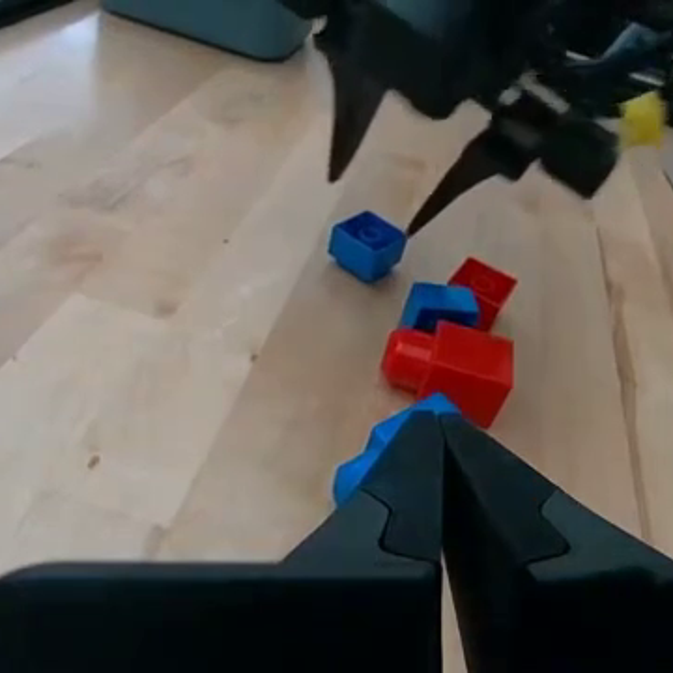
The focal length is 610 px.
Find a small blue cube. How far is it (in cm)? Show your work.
Position in the image: (367, 243)
Endpoints: (334, 224), (395, 265)
Apparent span = √((395 - 334)² + (265 - 224)²) = 73 px
Actual span ≈ 4.0 cm
Distance = focal length × actual span / apparent span = 610 × 4.0 / 73 = 33.4 cm
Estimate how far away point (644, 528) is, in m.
0.27
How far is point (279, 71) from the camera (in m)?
0.53
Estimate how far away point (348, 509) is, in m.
0.07
